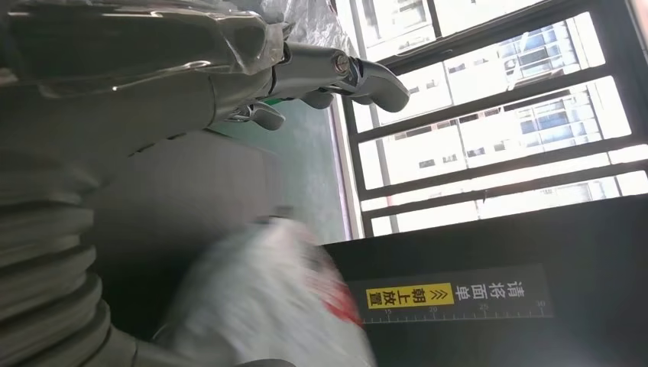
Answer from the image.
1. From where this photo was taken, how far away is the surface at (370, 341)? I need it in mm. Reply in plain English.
350 mm, roughly.
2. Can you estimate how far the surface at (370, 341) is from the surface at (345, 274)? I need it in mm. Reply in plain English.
~74 mm
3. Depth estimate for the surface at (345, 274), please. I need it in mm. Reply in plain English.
The camera is 371 mm from the surface at (345, 274).
